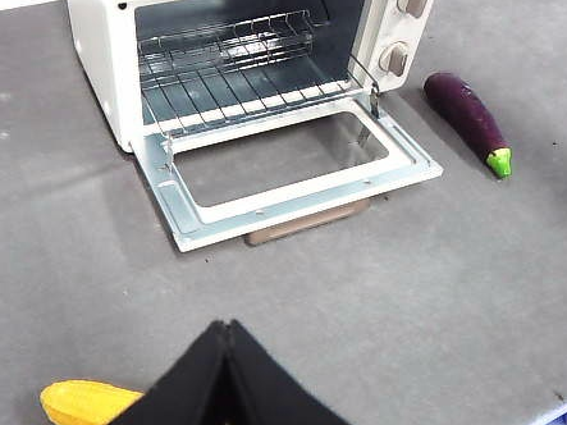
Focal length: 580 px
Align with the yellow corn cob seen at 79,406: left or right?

Left, that's it.

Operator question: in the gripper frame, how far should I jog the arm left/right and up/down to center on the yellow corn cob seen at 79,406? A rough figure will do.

The gripper should go 11 cm to the left and 21 cm down.

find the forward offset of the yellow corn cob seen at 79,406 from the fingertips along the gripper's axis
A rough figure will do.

Still 25 cm.

